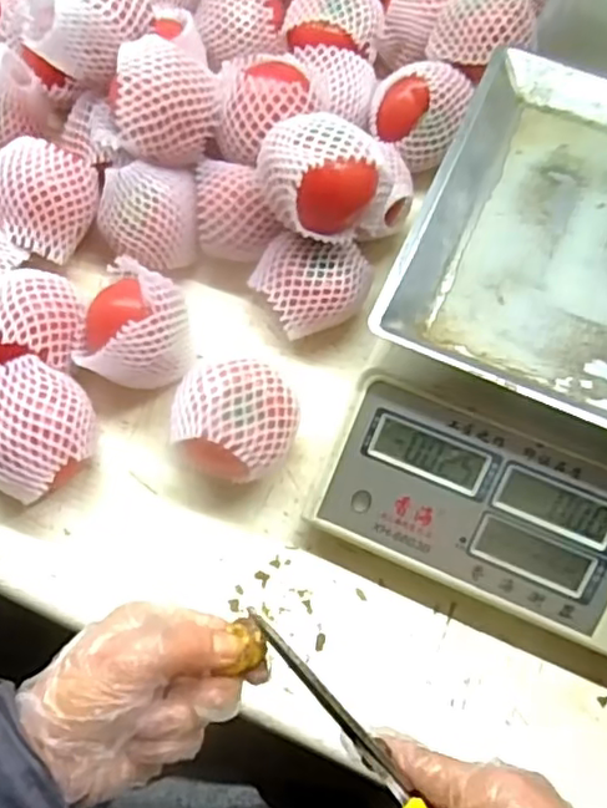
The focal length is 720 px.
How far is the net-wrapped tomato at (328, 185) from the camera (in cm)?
50.3
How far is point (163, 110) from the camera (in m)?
0.51
